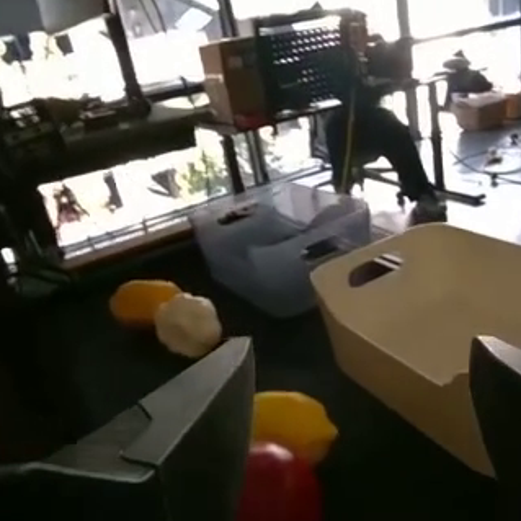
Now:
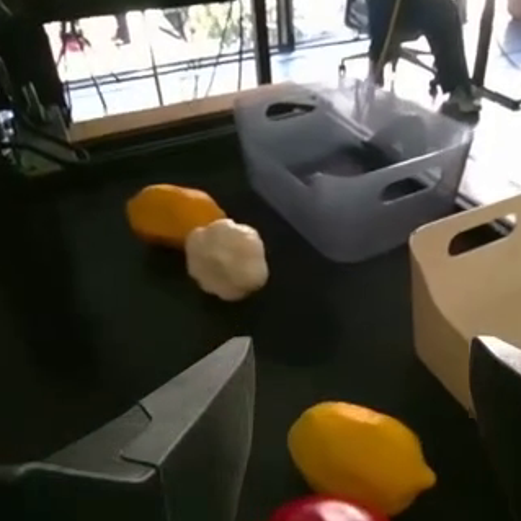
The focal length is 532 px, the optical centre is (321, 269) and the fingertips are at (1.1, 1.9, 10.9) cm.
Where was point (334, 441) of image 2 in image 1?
[266, 414]
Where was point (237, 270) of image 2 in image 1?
[195, 329]
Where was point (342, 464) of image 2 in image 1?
[271, 429]
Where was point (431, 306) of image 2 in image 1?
[339, 325]
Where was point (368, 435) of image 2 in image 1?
[287, 404]
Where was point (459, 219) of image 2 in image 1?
[350, 258]
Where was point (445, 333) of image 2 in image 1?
[354, 343]
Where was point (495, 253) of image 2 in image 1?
[391, 283]
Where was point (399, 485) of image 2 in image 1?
[309, 436]
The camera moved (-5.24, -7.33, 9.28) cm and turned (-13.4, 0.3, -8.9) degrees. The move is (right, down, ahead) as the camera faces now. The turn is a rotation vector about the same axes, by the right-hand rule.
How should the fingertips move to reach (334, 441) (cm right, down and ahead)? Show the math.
Same point in image 1: (266, 414)
Lens distortion: small
Corrected for the turn = (266, 414) rotated by (13.4, -0.3, 8.9) degrees = (253, 277)
Disparity in y = 277 − 441 = -164 px
Pixels from centre = 277 − 269 = 8 px
Depth = (focal length × move down − pixels from centre × move ahead) ÷ disparity = (532 × (-7.33) − 8 × 9.28) ÷ (-164) = (-3899.56 − 74.24) ÷ (-164) = -3973.8 ÷ (-164) = 24.2 cm
Right of the camera = (x − centre x) × depth ÷ focal length = (334 − 321) × 24.2 ÷ 532 = 0.6 cm
Down from the camera = (y − centre y) × depth ÷ focal length = (441 − 269) × 24.2 ÷ 532 = 7.8 cm
From the fingertips = (right, down, depth) − fingertips = (0.6, 7.8, 24.2) − (1.1, 1.9, 10.9) = (-0.5, 5.9, 13.3) cm
Between the fingers? no
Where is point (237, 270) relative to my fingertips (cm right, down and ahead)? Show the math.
Same point in image 1: (195, 329)
Lens distortion: small
Corrected for the turn = (195, 329) rotated by (13.4, -0.3, 8.9) degrees = (193, 184)
Disparity in y = 184 − 270 = -86 px
Pixels from centre = 184 − 269 = -85 px
Depth = (focal length × move down − pixels from centre × move ahead) ÷ disparity = (532 × (-7.33) − (-85) × 9.28) ÷ (-86) = (-3899.56 − (-788.8)) ÷ (-86) = -3110.76 ÷ (-86) = 36.2 cm
Right of the camera = (x − centre x) × depth ÷ focal length = (237 − 321) × 36.2 ÷ 532 = -5.7 cm
Down from the camera = (y − centre y) × depth ÷ focal length = (270 − 269) × 36.2 ÷ 532 = 0.1 cm
From the fingertips = (right, down, depth) − fingertips = (-5.7, 0.1, 36.2) − (1.1, 1.9, 10.9) = (-6.8, -1.8, 25.3) cm
Between the fingers? no
